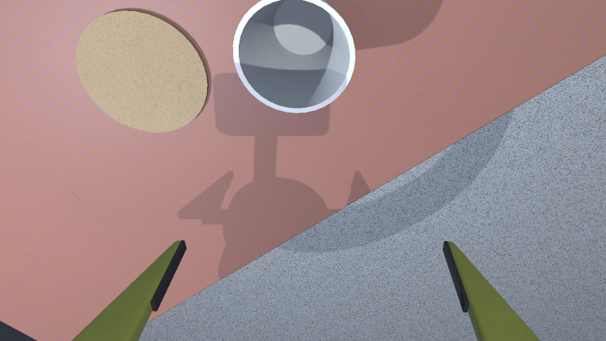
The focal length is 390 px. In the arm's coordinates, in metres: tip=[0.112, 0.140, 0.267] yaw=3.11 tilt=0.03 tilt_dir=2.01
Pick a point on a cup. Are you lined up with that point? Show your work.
Cup: pixel (294, 51)
Where the gripper would land: (323, 70)
Gap right in the image ≈ -0.021 m
Gap up in the image ≈ 0.015 m
Image right, in the arm's axes = (cos(yaw), sin(yaw)) = (cos(3.11), sin(3.11)) = (-1.000, 0.032)
Image up, in the arm's axes = (-sin(yaw), cos(yaw)) = (-0.032, -1.000)
Move = gap right × image right + gap up × image up = -0.021 × (-1.000, 0.032) + 0.015 × (-0.032, -1.000) = (0.021, -0.016) m
New position = tip + move = (0.112, 0.140) + (0.021, -0.016) = (0.133, 0.124) m
Distance to move = √(0.021² + (-0.016)²) = 0.026 m
Lined up (within 0.02 m)? 0.026 ≥ 0.02, so no
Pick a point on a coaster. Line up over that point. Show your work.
Coaster: pixel (142, 70)
Where the gripper would land: (323, 70)
Gap right in the image ≈ -0.136 m
Gap up in the image ≈ 0.002 m
Image right, in the arm's axes = (cos(yaw), sin(yaw)) = (cos(3.11), sin(3.11)) = (-1.000, 0.032)
Image up, in the arm's axes = (-sin(yaw), cos(yaw)) = (-0.032, -1.000)
Move = gap right × image right + gap up × image up = -0.136 × (-1.000, 0.032) + 0.002 × (-0.032, -1.000) = (0.136, -0.006) m
New position = tip + move = (0.112, 0.140) + (0.136, -0.006) = (0.248, 0.134) m
Distance to move = √(0.136² + (-0.006)²) = 0.136 m
Lined up before the move (within 0.02 m)? 0.136 ≥ 0.02, so no
